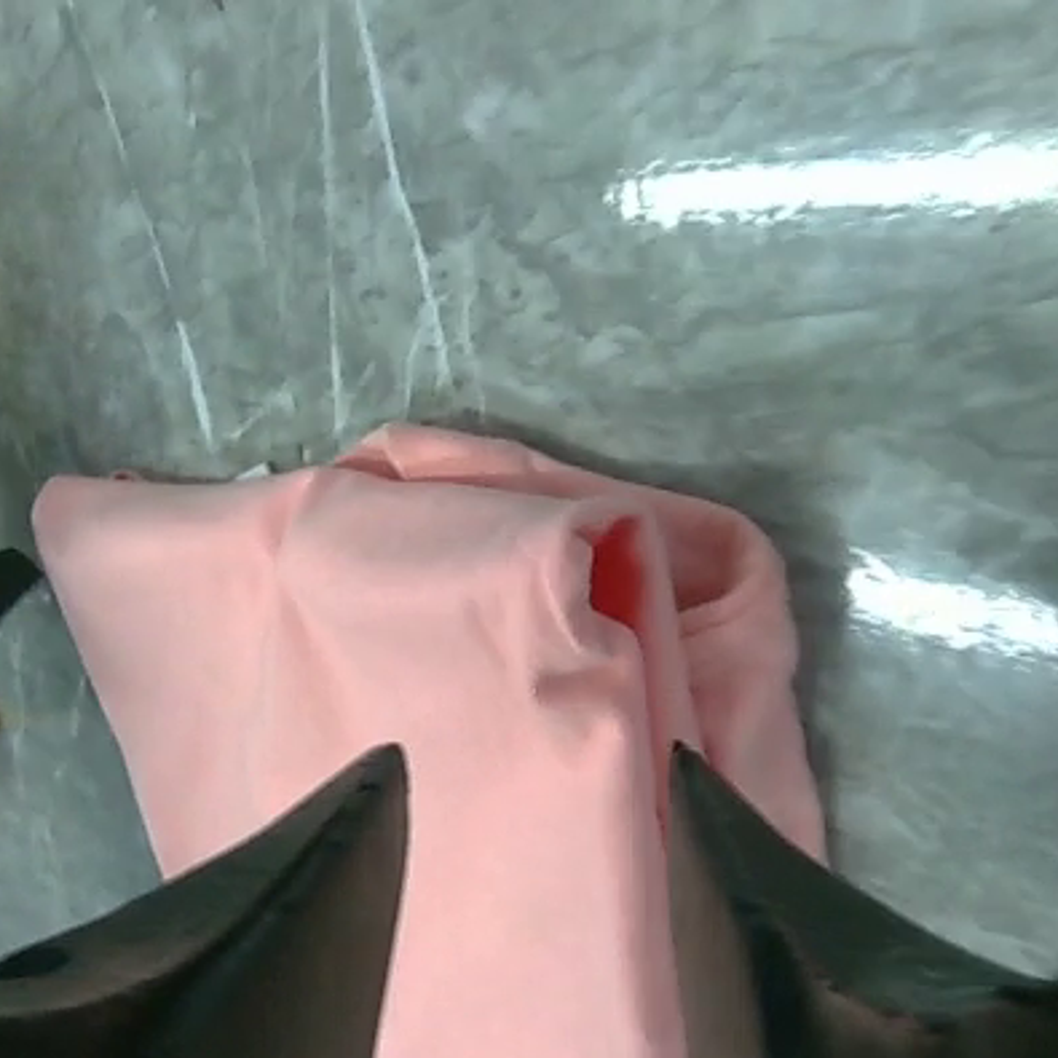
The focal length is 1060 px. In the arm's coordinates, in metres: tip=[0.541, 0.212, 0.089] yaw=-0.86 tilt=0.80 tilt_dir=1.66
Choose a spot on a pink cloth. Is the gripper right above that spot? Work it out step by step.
Pink cloth: pixel (510, 614)
Going straight down, the gripper lands at: (672, 682)
Error right in the image ≈ -0.024 m
Error up in the image ≈ 0.011 m
Image right, in the arm's axes = (cos(yaw), sin(yaw)) = (cos(-0.86), sin(-0.86)) = (0.652, -0.758)
Image up, in the arm's axes = (-sin(yaw), cos(yaw)) = (0.758, 0.652)
Move = error right · image right + error up · image up = -0.024 · (0.652, -0.758) + 0.011 · (0.758, 0.652) = (-0.007, 0.025) m
Goal = tip + move = (0.541, 0.212) + (-0.007, 0.025) = (0.534, 0.237) m
Distance to move = √((-0.007)² + 0.025²) = 0.026 m
Lined up (within 0.02 m)? 0.026 ≥ 0.02, so no
